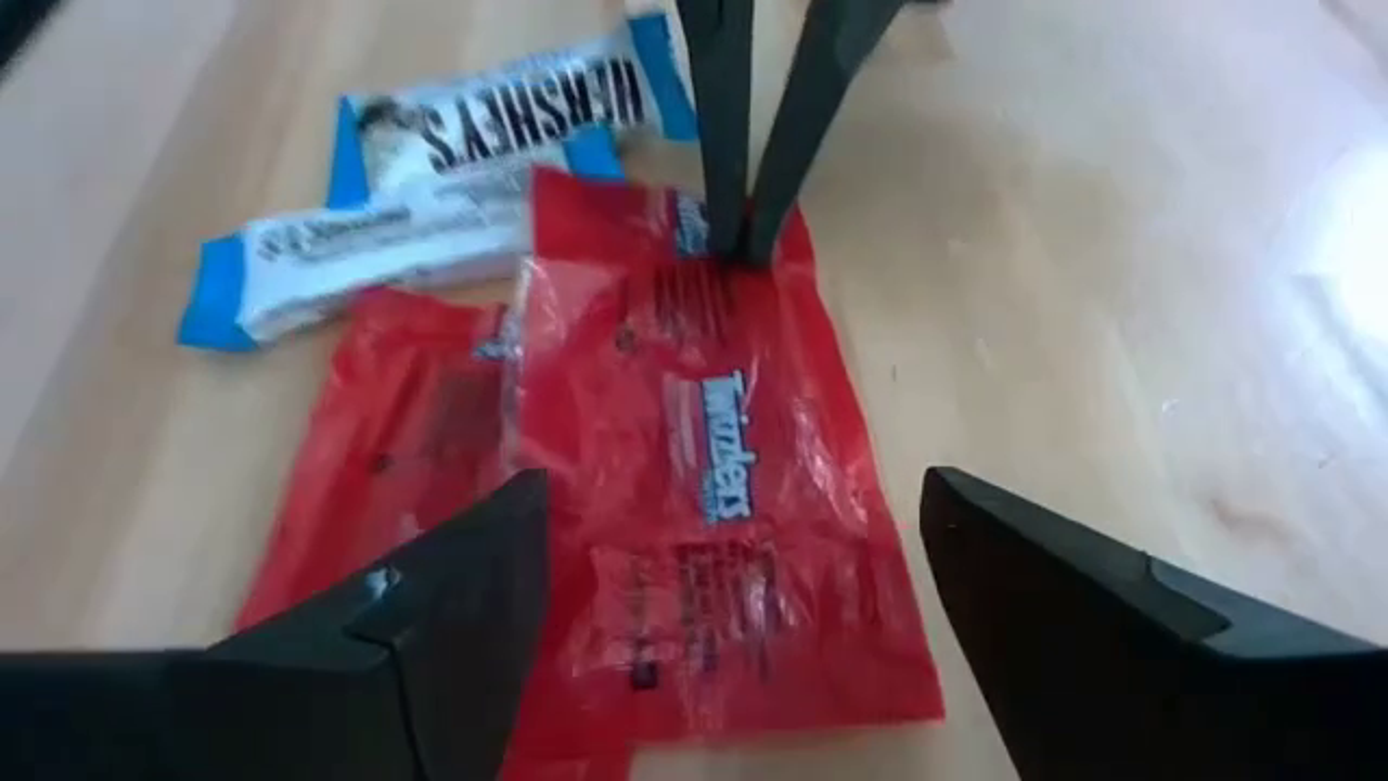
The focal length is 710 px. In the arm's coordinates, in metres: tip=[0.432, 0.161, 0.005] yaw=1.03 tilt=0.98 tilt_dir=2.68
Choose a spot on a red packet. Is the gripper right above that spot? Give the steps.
Red packet: pixel (734, 630)
Spot straight below the gripper: (762, 518)
Gap right in the picture ≈ -0.005 m
Gap up in the picture ≈ -0.017 m
Picture right, in the arm's axes = (cos(yaw), sin(yaw)) = (cos(1.03), sin(1.03)) = (0.515, 0.857)
Picture up, in the arm's axes = (-sin(yaw), cos(yaw)) = (-0.857, 0.515)
Move = gap right × picture right + gap up × picture up = -0.005 × (0.515, 0.857) + (-0.017) × (-0.857, 0.515) = (0.012, -0.013) m
Goal = tip + move = (0.432, 0.161) + (0.012, -0.013) = (0.444, 0.148) m
Length of the move = √(0.012² + (-0.013)²) = 0.018 m
Lined up (within 0.02 m)? 0.018 < 0.02, so yes
